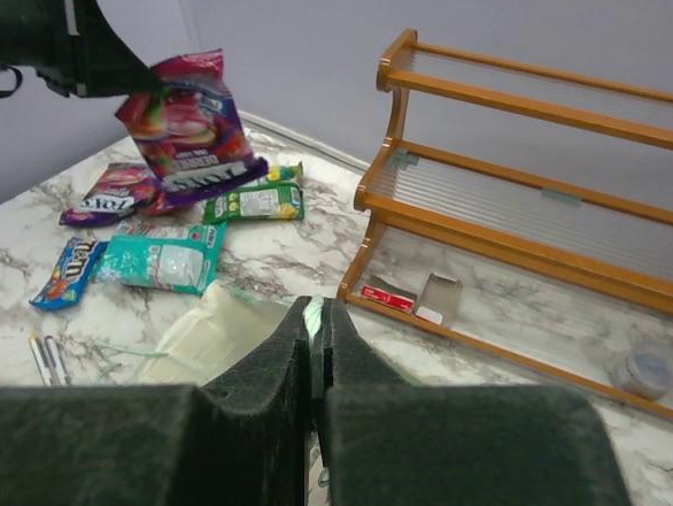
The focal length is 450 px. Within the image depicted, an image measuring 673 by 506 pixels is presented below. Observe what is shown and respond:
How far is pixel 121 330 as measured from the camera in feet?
1.901

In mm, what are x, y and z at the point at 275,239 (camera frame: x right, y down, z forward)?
(-95, -20, 699)

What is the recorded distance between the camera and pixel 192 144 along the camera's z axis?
0.478 meters

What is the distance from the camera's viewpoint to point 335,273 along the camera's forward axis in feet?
2.151

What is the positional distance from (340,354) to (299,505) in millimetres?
29

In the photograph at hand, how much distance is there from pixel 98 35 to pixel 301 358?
406 millimetres

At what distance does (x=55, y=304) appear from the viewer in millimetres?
589

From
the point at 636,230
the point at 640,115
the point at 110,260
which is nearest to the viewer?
the point at 640,115

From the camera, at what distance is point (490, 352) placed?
1.862 ft

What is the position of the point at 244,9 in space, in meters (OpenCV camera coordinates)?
(-0.166, -0.435, 0.800)

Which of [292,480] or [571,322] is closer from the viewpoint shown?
[292,480]

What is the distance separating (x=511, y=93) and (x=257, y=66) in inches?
21.65

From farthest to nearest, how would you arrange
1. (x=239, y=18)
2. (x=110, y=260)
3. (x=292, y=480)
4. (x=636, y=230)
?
1. (x=239, y=18)
2. (x=110, y=260)
3. (x=636, y=230)
4. (x=292, y=480)

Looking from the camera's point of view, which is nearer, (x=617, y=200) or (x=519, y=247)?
(x=519, y=247)

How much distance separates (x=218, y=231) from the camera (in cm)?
67.8

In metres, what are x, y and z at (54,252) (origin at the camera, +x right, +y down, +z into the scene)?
(-0.420, -0.001, 0.669)

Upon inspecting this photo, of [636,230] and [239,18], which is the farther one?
[239,18]

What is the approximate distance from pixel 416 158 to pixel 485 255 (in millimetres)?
192

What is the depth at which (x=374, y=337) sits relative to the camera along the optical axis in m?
0.585

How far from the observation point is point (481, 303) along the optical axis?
0.623 meters

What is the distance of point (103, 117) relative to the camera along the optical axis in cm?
85.7

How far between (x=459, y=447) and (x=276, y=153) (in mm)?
857

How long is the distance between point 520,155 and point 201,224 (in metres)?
0.496
